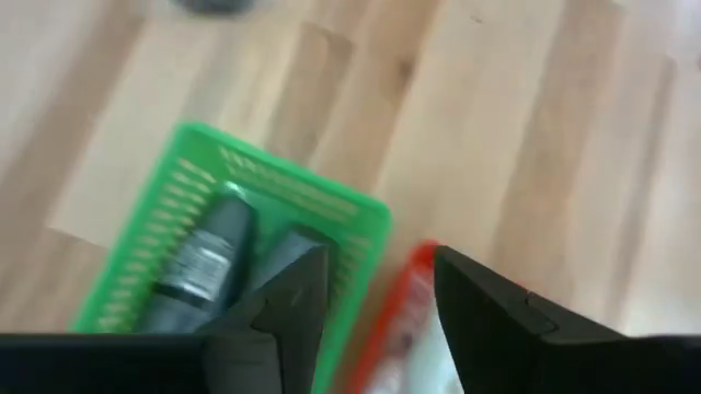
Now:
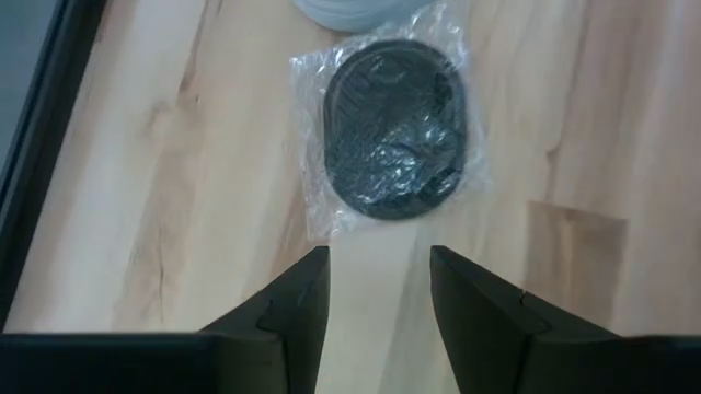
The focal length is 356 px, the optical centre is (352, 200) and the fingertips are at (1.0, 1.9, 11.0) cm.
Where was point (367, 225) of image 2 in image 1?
[181, 14]
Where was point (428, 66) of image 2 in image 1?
out of view
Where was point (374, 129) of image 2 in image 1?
out of view
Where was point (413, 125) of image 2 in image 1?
out of view
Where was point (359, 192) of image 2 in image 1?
out of view
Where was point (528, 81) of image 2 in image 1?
out of view
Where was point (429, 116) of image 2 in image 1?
out of view
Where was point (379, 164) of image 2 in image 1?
out of view
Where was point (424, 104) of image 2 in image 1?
out of view
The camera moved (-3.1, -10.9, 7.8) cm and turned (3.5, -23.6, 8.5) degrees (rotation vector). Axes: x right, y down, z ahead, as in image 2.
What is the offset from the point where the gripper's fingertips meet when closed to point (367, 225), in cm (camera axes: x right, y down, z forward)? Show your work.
Same point in image 1: (181, 14)
Lens distortion: small
Without the rotation = (181, 14) rotated by (-3.5, 23.6, -8.5) degrees = (321, 73)
Parallax in y = 73 - 225 = -152 px
Pixels from centre = 73 - 200 = -127 px
Depth = (focal length * move down - pixels from centre * move ahead) / parallax = (356 * (-10.9) - (-127) * 7.8) / (-152) = (-3880.4 - (-990.6)) / (-152) = -2889.8 / (-152) = 19.0 cm
Right of the camera = (x - centre x) * depth / focal length = (367 - 352) * 19.0 / 356 = 0.8 cm
Down from the camera = (y - centre y) * depth / focal length = (225 - 200) * 19.0 / 356 = 1.3 cm
Offset = (right, down, depth) - fingertips = (0.8, 1.3, 19.0) - (1.0, 1.9, 11.0) = (-0.2, -0.6, 8.0) cm
Between the fingers? no
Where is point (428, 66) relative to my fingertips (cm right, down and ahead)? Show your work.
Same point in image 1: out of view, so can't triangulate
Estimated depth ≈ 18.2 cm
Right of the camera = (x - centre x) * depth / focal length = (428 - 352) * 18.2 / 356 = 3.9 cm
Down from the camera = (y - centre y) * depth / focal length = (66 - 200) * 18.2 / 356 = -6.9 cm
Offset = (right, down, depth) - fingertips = (3.9, -6.9, 18.2) - (1.0, 1.9, 11.0) = (2.9, -8.8, 7.2) cm
Between the fingers? no
